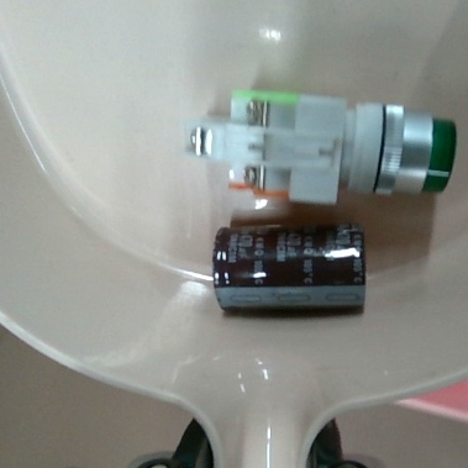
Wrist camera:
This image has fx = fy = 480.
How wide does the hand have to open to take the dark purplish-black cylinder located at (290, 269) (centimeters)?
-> 3cm.
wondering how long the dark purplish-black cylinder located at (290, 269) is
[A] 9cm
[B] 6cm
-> [B]
